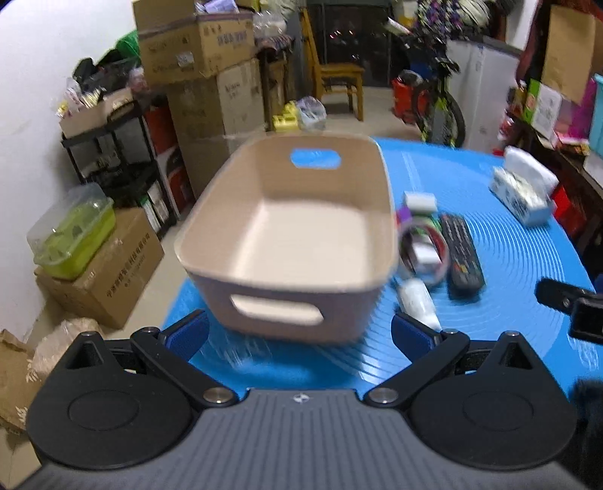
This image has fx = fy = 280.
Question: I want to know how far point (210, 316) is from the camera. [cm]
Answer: 32.4 cm

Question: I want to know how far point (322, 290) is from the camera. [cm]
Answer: 20.6 cm

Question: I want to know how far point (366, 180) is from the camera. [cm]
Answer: 42.6 cm

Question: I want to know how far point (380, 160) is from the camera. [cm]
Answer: 35.7 cm

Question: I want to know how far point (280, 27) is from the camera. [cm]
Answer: 125.5 cm

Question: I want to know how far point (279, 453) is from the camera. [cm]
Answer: 4.1 cm

